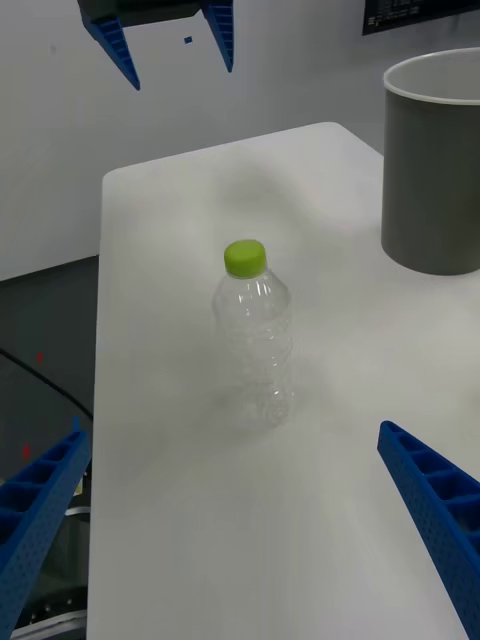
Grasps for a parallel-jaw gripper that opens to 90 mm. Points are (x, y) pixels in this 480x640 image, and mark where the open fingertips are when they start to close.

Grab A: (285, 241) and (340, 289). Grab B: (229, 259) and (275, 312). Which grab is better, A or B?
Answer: B

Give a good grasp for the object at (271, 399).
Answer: [[211, 306], [275, 260]]

